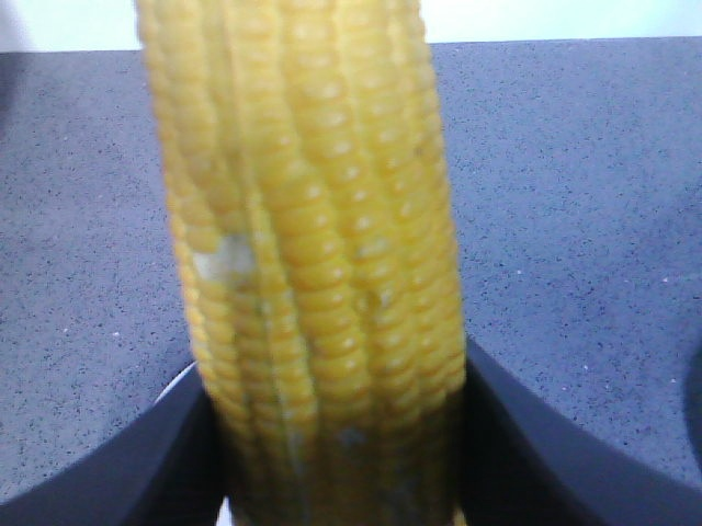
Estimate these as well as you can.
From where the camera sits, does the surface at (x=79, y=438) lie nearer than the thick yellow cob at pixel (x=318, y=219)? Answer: Nope.
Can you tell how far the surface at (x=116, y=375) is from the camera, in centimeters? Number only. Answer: 40.1
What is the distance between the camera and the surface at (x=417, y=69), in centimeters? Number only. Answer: 8.2
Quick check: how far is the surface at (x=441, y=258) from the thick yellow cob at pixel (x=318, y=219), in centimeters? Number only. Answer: 2.2
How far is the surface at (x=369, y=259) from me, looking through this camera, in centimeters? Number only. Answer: 8.6
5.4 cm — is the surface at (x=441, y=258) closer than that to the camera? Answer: Nope.
